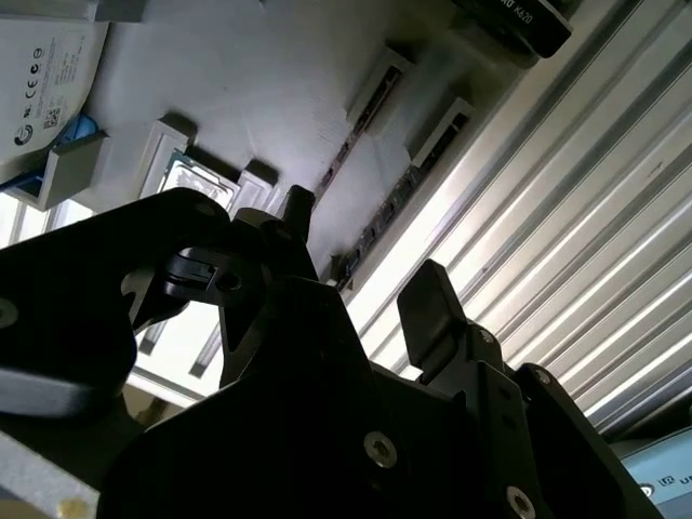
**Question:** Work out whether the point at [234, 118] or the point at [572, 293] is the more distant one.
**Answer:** point at [572, 293]

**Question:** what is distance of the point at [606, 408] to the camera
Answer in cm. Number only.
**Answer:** 30.5

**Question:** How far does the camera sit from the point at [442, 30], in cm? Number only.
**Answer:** 19.0

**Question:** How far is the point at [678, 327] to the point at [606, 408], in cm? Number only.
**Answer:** 7.8

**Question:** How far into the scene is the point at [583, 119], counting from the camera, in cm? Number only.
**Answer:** 20.9

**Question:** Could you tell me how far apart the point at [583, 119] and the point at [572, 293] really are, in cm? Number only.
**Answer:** 10.5

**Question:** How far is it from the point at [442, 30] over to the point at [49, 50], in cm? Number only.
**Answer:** 16.2

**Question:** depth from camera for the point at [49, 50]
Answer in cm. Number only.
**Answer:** 16.3

